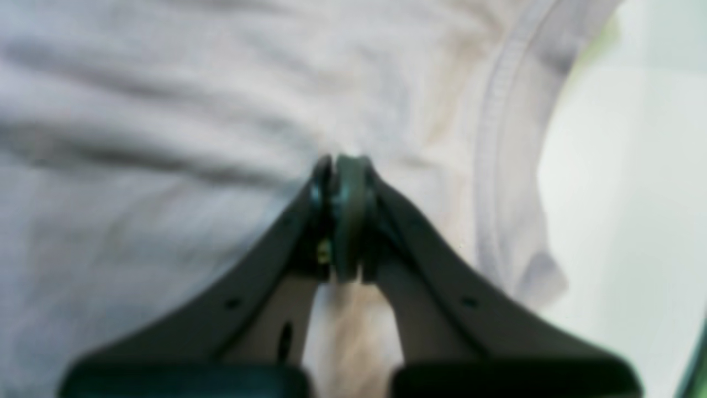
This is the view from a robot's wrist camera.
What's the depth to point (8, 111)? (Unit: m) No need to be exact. Close to 0.10 meters.
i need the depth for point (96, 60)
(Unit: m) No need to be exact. That's 0.11 meters.
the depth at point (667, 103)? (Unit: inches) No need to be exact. I'd say 7 inches.
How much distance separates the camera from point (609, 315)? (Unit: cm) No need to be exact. About 16 centimeters.
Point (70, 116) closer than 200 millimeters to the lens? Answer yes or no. Yes
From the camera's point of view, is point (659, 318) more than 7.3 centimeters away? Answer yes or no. Yes
